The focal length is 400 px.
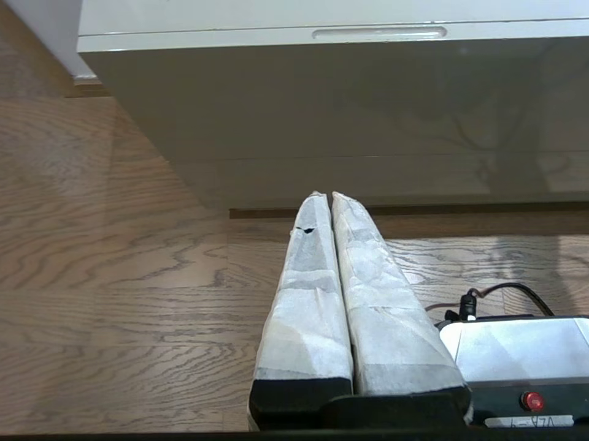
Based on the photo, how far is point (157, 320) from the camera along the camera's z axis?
35.03 inches

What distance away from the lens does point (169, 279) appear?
0.92m

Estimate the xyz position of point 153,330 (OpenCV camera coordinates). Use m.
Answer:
(-0.313, 0.246, 0.883)

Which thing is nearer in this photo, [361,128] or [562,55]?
[562,55]

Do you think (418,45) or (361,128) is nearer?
(418,45)

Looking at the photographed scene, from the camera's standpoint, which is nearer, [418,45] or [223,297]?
[418,45]

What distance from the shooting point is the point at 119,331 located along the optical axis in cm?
88.5

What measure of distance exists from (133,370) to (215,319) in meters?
0.21

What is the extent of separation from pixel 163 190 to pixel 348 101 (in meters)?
0.65

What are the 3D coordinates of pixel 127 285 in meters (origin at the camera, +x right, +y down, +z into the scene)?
(-0.384, 0.151, 0.914)

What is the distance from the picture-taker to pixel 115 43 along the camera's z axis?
372 millimetres

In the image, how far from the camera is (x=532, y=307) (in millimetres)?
859

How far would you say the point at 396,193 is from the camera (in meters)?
0.78

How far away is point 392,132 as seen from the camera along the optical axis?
531mm

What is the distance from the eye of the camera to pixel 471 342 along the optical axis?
62.5 cm

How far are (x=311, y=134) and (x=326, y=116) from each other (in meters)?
0.05

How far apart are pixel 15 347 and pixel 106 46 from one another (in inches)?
32.40

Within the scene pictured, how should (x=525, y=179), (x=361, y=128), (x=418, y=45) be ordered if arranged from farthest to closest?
(x=525, y=179) → (x=361, y=128) → (x=418, y=45)

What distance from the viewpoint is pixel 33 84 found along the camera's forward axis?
3.530ft

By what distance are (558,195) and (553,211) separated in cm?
15.0

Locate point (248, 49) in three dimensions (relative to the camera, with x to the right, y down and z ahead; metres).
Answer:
(-0.043, -0.159, 0.373)

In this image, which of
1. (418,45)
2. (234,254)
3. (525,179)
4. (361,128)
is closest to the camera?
(418,45)

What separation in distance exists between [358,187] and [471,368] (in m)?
0.35
